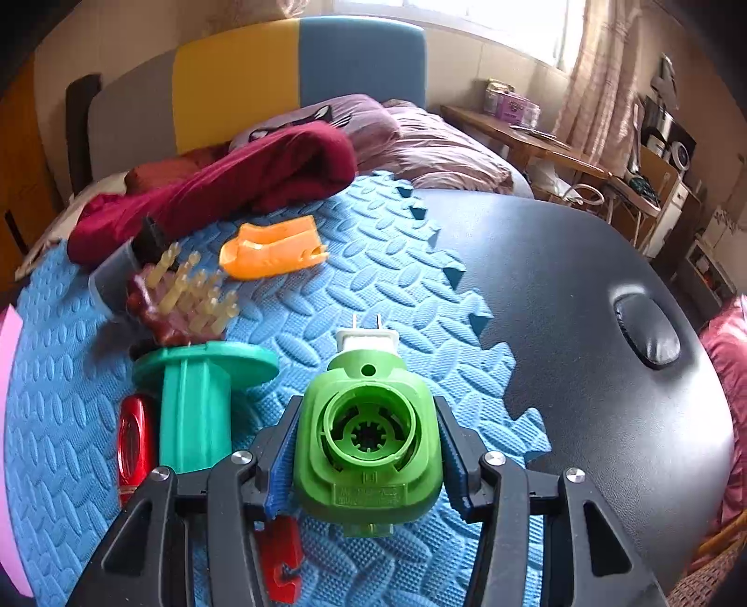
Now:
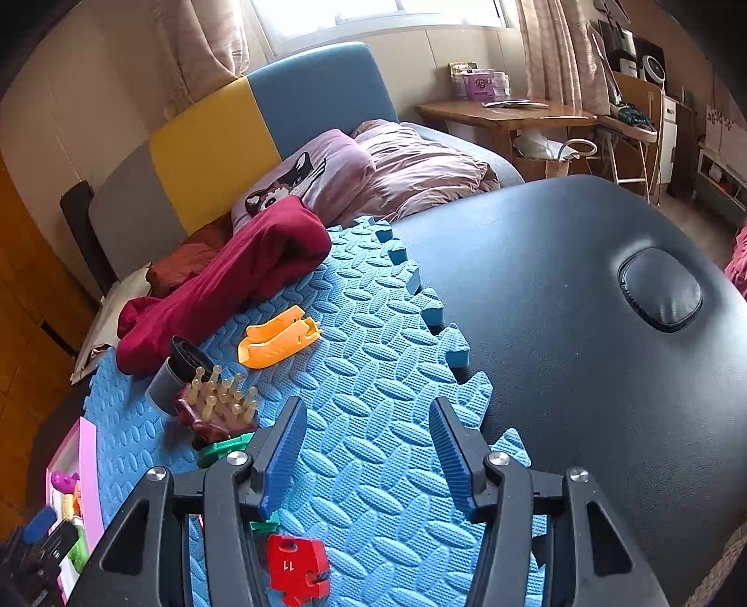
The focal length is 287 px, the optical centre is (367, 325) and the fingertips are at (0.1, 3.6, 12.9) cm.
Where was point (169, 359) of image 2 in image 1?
[134, 239]
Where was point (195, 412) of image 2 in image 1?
[152, 298]
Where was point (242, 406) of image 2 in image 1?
[218, 305]
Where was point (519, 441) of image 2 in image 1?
[541, 422]
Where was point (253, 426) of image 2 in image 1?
[222, 339]
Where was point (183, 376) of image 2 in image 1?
[147, 257]
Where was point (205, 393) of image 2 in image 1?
[170, 281]
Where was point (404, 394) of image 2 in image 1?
[421, 345]
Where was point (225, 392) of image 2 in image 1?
[201, 282]
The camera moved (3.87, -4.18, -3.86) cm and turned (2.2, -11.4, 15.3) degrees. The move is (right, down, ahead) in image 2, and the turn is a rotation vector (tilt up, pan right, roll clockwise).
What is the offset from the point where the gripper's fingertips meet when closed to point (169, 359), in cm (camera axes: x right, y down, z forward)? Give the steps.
Match in image 1: (134, 239)
Lens distortion: too large to triangulate
Estimated depth ≈ 20.4 cm
Right of the camera ≈ -17.0 cm
Down from the camera ≈ 2.9 cm
From the fingertips = (right, down, depth) - fingertips = (-17.0, 2.9, 20.4) - (0.1, 3.6, 12.9) = (-17.1, -0.7, 7.5) cm
Between the fingers? no
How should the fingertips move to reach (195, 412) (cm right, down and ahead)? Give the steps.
Match in image 1: (152, 298)
Lens distortion: too large to triangulate
Estimated depth ≈ 15.8 cm
Right of the camera ≈ -11.3 cm
Down from the camera ≈ 5.6 cm
From the fingertips = (right, down, depth) - fingertips = (-11.3, 5.6, 15.8) - (0.1, 3.6, 12.9) = (-11.4, 2.0, 2.9) cm
Between the fingers? no
